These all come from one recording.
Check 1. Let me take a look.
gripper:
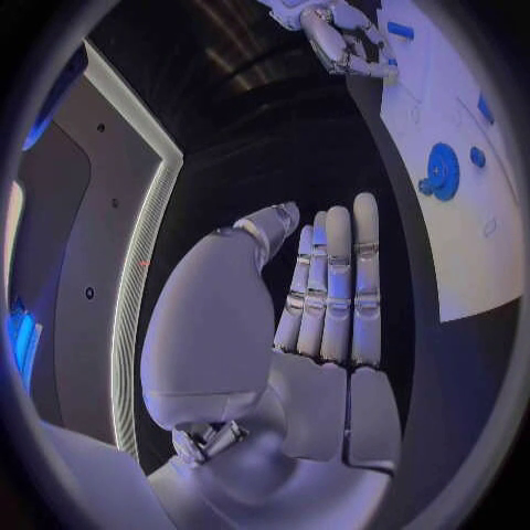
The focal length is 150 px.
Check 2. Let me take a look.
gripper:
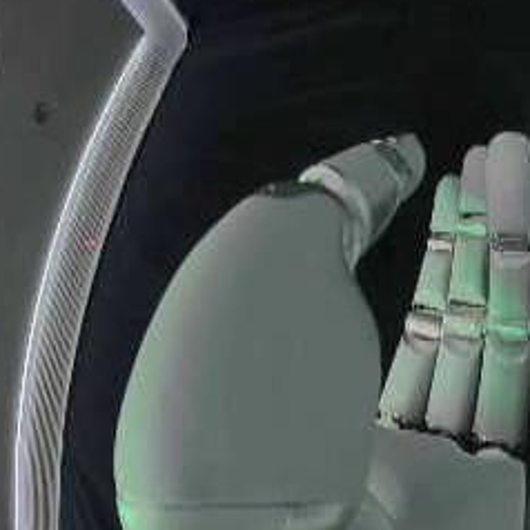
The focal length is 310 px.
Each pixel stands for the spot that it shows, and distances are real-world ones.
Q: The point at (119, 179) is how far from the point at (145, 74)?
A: 39.8 centimeters
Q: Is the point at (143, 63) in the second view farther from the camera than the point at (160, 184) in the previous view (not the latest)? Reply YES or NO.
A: YES
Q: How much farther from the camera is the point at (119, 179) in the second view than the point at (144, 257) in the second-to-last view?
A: 25.7 centimeters
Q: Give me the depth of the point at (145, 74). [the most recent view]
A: 128.7 centimeters
